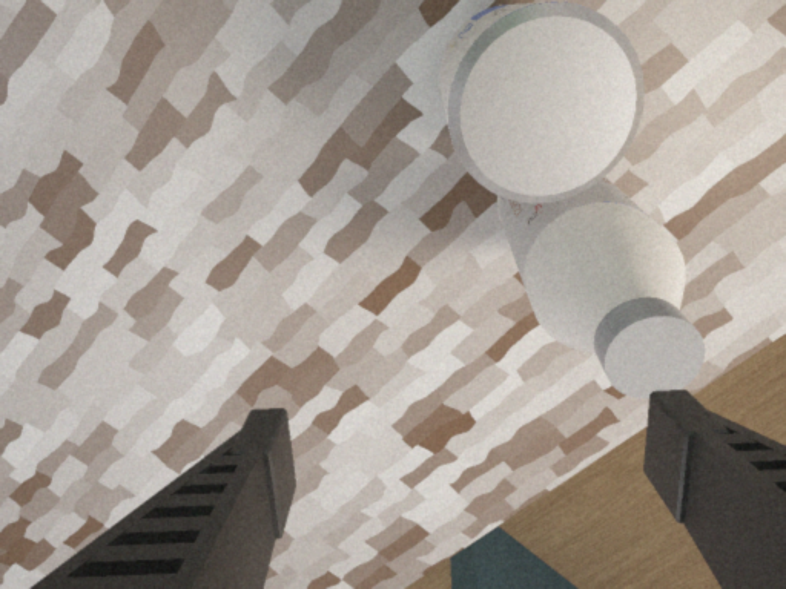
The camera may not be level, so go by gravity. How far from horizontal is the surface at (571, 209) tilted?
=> Roughly 90 degrees
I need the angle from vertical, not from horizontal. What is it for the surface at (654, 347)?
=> Roughly 90 degrees
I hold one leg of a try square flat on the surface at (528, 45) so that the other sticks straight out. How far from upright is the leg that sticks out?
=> Roughly 0 degrees
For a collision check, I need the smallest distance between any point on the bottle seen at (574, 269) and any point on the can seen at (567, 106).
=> Roughly 0.01 meters
